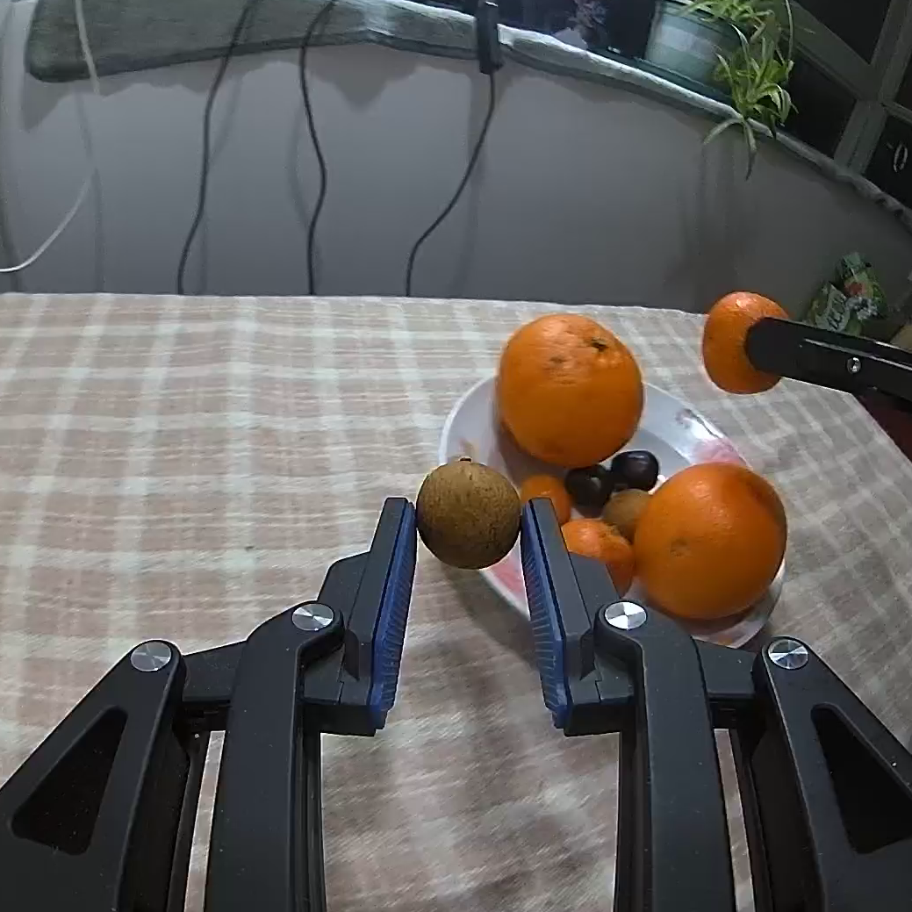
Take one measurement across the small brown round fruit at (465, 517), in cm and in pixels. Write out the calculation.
Physical size ≈ 2.4 cm
Endpoints: (444, 561), (490, 469)
Apparent size = √((490 − 444)² + (561 − 469)²) = 103 px
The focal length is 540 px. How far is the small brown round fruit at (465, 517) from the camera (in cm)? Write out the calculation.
Distance from the camera = focal length × physical size / apparent size = 540 × 2.4 / 103 = 12.6 cm
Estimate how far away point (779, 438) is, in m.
0.365
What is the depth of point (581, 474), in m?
0.252
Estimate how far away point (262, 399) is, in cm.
26.5
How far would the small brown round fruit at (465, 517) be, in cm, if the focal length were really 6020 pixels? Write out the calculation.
Distance from the camera = focal length × physical size / apparent size = 6020 × 2.4 / 103 = 140.3 cm
